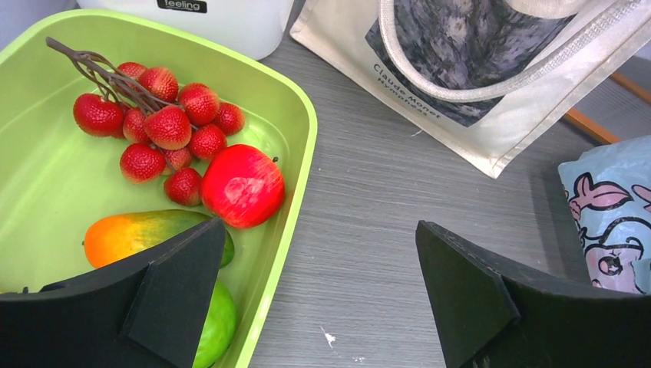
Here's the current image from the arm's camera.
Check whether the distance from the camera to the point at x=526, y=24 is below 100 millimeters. no
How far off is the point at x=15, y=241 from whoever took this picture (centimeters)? 29.5 centimeters
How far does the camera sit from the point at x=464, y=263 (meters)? 0.099 meters
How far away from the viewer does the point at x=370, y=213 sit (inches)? 15.8 inches
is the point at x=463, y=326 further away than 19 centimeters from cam no
